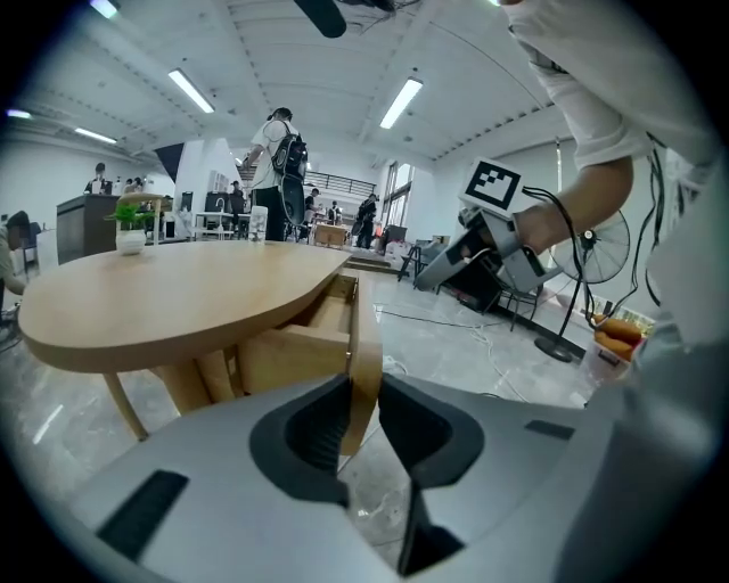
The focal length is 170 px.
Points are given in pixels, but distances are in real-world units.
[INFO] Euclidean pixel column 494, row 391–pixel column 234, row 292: 40.3 in
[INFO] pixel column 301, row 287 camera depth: 6.6 in
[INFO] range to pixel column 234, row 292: 4.8 in
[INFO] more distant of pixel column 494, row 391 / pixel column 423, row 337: Pixel column 423, row 337
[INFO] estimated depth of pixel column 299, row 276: 8.3 in
